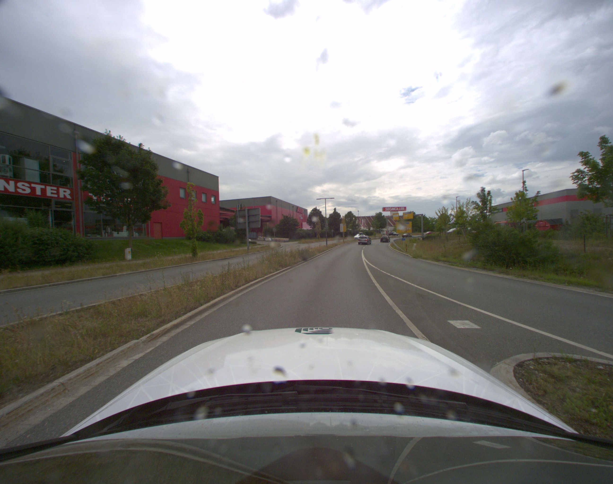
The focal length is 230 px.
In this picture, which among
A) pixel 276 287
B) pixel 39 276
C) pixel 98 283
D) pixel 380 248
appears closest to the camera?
pixel 276 287

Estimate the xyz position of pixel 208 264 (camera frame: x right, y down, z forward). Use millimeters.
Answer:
(-6740, 1577, 15108)

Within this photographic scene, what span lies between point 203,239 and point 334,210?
172 feet

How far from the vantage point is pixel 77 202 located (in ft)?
70.6

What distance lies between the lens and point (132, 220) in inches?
805

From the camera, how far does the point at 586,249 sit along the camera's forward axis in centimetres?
1291

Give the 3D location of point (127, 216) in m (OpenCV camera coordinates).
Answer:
(-16.20, -2.07, 20.28)

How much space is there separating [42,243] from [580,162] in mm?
32688

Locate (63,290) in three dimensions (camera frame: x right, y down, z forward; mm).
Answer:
(-8419, 1678, 7805)

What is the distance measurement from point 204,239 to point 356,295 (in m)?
29.8

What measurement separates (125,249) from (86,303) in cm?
1887

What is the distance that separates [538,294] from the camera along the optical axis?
22.8ft

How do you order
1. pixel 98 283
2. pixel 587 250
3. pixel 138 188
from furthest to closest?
1. pixel 138 188
2. pixel 587 250
3. pixel 98 283

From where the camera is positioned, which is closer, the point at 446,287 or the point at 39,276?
the point at 446,287

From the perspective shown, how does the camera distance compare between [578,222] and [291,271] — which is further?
[578,222]

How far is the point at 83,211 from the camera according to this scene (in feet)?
72.0

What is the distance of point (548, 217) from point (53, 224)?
223 feet

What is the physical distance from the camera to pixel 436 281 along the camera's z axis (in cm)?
890

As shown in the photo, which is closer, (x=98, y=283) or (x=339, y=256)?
(x=98, y=283)

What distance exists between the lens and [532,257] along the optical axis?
13499 mm

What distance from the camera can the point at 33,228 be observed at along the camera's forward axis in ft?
43.5

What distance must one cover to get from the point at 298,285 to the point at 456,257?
17.9 metres

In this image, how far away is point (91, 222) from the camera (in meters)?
30.8
